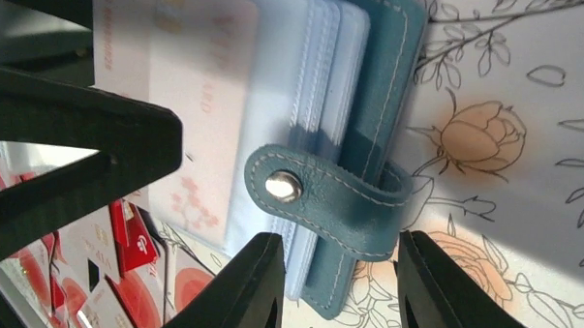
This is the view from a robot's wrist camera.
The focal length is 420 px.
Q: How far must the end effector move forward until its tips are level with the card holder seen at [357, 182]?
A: 1.0 cm
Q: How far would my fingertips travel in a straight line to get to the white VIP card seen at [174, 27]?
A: 7.6 cm
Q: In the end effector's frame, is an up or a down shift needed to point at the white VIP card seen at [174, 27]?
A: up
